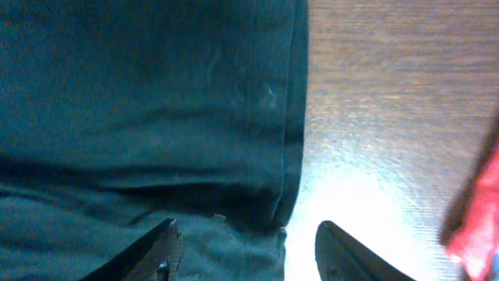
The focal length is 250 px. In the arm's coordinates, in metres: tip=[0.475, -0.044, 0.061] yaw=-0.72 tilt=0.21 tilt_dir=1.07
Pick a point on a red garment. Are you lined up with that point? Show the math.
Red garment: pixel (472, 249)
Spot straight below the gripper: (252, 172)
Offset right in the picture: about 0.134 m
Offset up in the picture: about -0.042 m
Picture right, in the arm's axes = (cos(yaw), sin(yaw)) = (cos(-0.72), sin(-0.72)) = (0.752, -0.659)
Picture up, in the arm's axes = (-sin(yaw), cos(yaw)) = (0.659, 0.752)
Move = offset right * picture right + offset up * picture up = 0.134 * (0.752, -0.659) + (-0.042) * (0.659, 0.752) = (0.073, -0.120) m
New position = tip + move = (0.475, -0.044) + (0.073, -0.120) = (0.548, -0.164) m
Distance to move = sqrt(0.073^2 + (-0.120)^2) = 0.140 m
Lined up (within 0.02 m)? 0.140 >= 0.02, so no
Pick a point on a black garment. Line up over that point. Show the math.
Black garment: pixel (153, 87)
Spot straight below the gripper: (252, 172)
Offset right in the picture: about -0.060 m
Offset up in the picture: about 0.052 m
Picture right, in the arm's axes = (cos(yaw), sin(yaw)) = (cos(-0.72), sin(-0.72)) = (0.752, -0.659)
Picture up, in the arm's axes = (-sin(yaw), cos(yaw)) = (0.659, 0.752)
Move = offset right * picture right + offset up * picture up = -0.060 * (0.752, -0.659) + 0.052 * (0.659, 0.752) = (-0.011, 0.079) m
New position = tip + move = (0.475, -0.044) + (-0.011, 0.079) = (0.464, 0.035) m
Distance to move = sqrt((-0.011)^2 + 0.079^2) = 0.080 m
Already lined up (within 0.02 m)? 0.080 >= 0.02, so no
